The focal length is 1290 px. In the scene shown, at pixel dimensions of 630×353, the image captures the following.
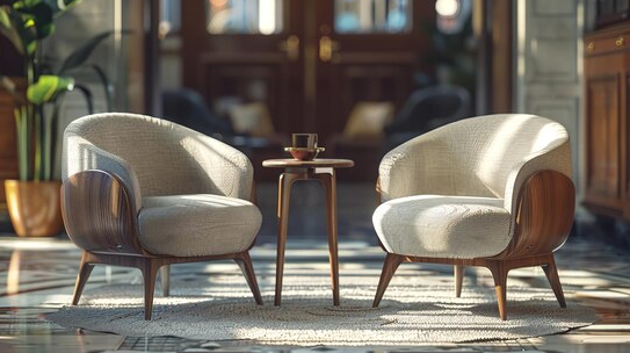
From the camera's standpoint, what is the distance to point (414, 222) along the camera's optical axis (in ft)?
14.2

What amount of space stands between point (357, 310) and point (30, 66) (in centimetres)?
313

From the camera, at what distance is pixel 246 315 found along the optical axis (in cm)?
437

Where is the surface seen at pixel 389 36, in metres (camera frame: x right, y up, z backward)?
(0.68, 1.28, -11.85)

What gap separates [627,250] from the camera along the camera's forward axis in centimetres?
640

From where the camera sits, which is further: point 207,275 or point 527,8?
point 527,8

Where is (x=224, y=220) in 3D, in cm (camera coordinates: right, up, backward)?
(-31, -15, -438)

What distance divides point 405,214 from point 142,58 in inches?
143

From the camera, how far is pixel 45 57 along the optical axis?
7.23 metres

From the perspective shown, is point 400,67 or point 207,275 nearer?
point 207,275

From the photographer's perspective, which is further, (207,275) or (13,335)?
(207,275)

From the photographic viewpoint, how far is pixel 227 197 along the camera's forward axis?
4.64 m

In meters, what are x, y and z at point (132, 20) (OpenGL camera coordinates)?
(-1.07, 0.91, -7.57)

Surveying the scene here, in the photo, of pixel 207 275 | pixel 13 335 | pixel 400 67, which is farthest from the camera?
pixel 400 67

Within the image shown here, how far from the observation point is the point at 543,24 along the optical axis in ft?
23.9

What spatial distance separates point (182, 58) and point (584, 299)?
24.5ft

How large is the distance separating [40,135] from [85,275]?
8.38 feet

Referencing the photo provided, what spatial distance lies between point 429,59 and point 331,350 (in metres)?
7.65

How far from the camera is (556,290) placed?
455 centimetres

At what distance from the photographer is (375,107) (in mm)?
11632

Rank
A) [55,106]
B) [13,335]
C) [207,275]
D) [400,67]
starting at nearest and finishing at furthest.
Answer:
[13,335], [207,275], [55,106], [400,67]

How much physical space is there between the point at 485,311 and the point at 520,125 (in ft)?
2.55

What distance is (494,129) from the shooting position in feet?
16.1
